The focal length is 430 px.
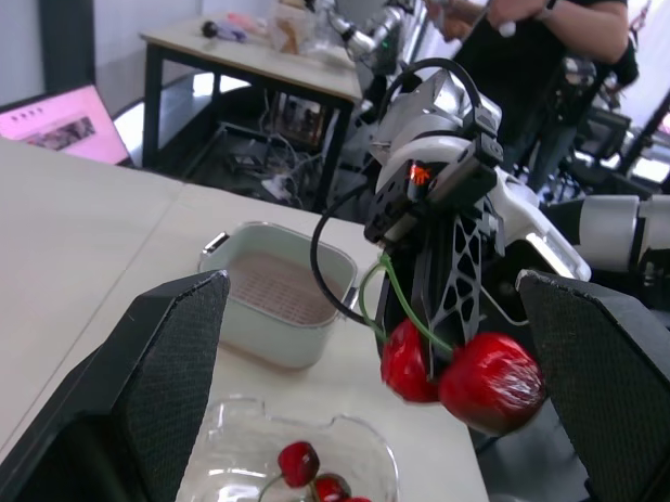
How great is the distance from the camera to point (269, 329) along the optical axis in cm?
38.2

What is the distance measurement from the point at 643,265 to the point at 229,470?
1.158ft

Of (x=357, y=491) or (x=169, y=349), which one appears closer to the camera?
(x=169, y=349)

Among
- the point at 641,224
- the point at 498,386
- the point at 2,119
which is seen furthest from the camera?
the point at 2,119

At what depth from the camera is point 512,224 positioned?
201 millimetres

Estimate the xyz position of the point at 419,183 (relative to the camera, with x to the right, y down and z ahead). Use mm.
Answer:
(35, -28, 179)

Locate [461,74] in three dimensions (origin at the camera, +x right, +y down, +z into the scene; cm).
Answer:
(7.3, -10.2, 24.4)

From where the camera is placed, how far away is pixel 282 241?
0.512 meters

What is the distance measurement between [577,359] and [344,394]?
363 millimetres

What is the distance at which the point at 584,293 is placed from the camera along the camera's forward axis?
7.8 centimetres

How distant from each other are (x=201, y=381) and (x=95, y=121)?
1.102 m

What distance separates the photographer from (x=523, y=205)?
200 millimetres

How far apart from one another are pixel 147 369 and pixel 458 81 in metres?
0.259

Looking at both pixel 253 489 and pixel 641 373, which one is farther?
pixel 253 489

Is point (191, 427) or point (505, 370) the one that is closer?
point (191, 427)

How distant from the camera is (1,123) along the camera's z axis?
31.42 inches

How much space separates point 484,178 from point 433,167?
0.033m

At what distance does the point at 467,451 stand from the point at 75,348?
378mm

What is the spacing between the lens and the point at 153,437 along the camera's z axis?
6.5 cm

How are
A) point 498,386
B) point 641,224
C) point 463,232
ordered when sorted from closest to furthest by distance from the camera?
point 498,386 → point 463,232 → point 641,224

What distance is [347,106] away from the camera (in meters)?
1.478

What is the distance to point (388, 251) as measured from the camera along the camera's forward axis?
193 mm

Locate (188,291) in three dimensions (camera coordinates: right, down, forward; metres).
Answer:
(-0.027, 0.007, 0.078)
